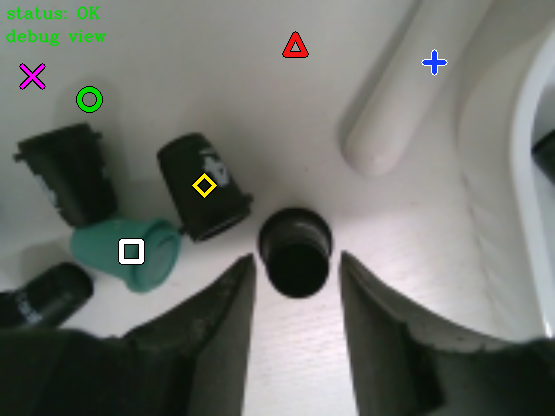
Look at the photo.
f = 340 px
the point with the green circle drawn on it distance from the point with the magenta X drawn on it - 30 millimeters
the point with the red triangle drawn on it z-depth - 151 millimeters
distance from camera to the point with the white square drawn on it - 146 millimeters
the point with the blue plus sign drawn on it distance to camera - 141 millimeters
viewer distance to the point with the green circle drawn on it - 164 millimeters
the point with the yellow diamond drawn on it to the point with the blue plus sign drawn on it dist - 109 millimeters
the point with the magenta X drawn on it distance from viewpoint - 164 millimeters
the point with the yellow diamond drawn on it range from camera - 142 millimeters
